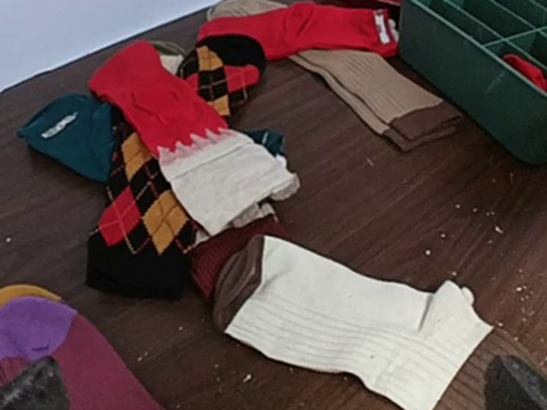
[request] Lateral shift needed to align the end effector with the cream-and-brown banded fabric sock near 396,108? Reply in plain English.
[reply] Close to 0.111 metres right.
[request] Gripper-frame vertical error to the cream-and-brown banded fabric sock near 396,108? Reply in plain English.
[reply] It's 0.076 metres down in the gripper's frame.
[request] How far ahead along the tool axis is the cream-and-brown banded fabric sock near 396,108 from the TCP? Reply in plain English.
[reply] Roughly 0.363 metres ahead of the tips.
